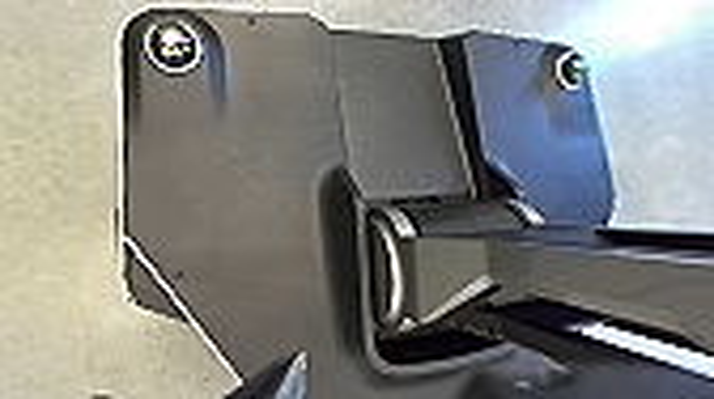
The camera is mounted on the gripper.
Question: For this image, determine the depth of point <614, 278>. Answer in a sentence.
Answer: It's roughly 0.198 meters from the lens.

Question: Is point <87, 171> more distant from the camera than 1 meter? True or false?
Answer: False.

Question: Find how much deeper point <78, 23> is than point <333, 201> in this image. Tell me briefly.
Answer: Looks like 0.221 meters.

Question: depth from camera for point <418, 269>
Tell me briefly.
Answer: Somewhere near 0.340 meters.

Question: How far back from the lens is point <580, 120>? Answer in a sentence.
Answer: Its depth is about 0.577 meters.

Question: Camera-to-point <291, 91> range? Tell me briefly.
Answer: Somewhere near 0.442 meters.

